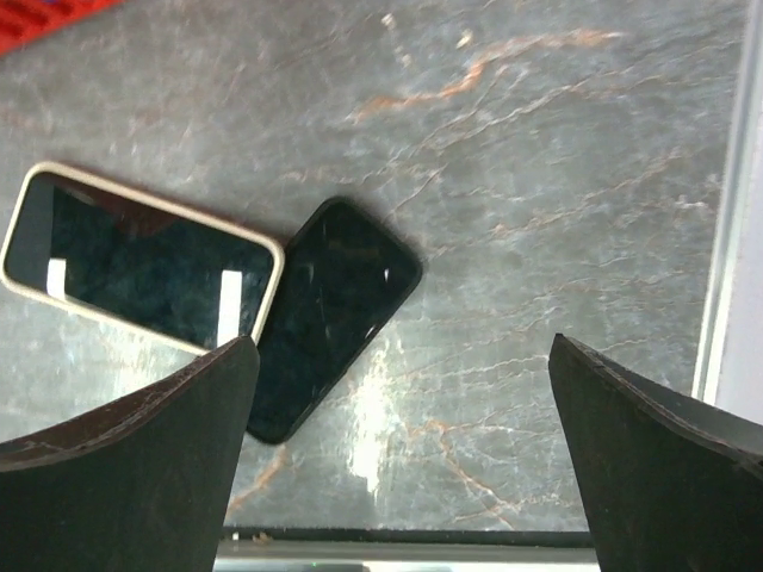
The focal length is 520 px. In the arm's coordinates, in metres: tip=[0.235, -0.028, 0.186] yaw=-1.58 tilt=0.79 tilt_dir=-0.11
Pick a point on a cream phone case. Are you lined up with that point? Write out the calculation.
Cream phone case: pixel (44, 167)
Going straight down, the gripper lands at: (377, 290)
Error right in the image ≈ -0.187 m
Error up in the image ≈ 0.074 m
Image right, in the arm's axes = (cos(yaw), sin(yaw)) = (cos(-1.58), sin(-1.58)) = (-0.009, -1.000)
Image up, in the arm's axes = (-sin(yaw), cos(yaw)) = (1.000, -0.009)
Move = error right × image right + error up × image up = -0.187 × (-0.009, -1.000) + 0.074 × (1.000, -0.009) = (0.076, 0.186) m
Target = tip + move = (0.235, -0.028) + (0.076, 0.186) = (0.311, 0.158) m
Length of the move = √(0.076² + 0.186²) = 0.201 m
Lined up (within 0.02 m)? 0.201 ≥ 0.02, so no
